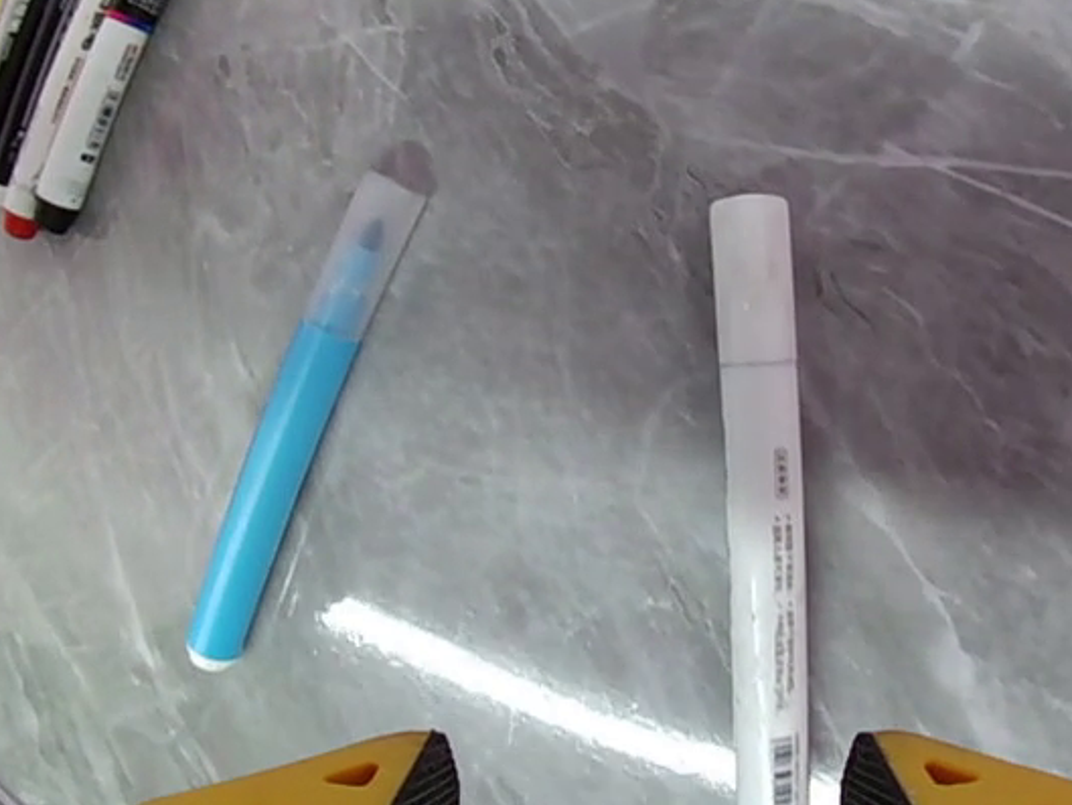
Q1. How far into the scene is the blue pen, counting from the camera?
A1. 17.8 centimetres

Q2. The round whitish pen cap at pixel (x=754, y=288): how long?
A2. 3.1 centimetres

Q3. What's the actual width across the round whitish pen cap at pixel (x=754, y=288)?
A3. 1.4 centimetres

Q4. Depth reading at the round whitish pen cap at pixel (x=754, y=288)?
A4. 15.7 centimetres

